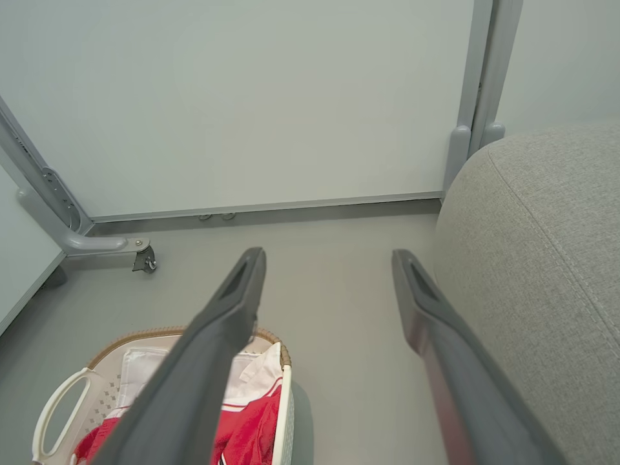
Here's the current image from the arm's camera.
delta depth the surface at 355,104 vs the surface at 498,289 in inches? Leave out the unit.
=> 12.9
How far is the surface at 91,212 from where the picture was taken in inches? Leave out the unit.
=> 33.4
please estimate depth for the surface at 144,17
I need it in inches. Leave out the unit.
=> 21.5
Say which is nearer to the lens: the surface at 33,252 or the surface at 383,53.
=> surface at 383,53
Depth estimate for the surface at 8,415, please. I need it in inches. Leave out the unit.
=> 21.9
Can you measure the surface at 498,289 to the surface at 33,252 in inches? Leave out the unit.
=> 34.2
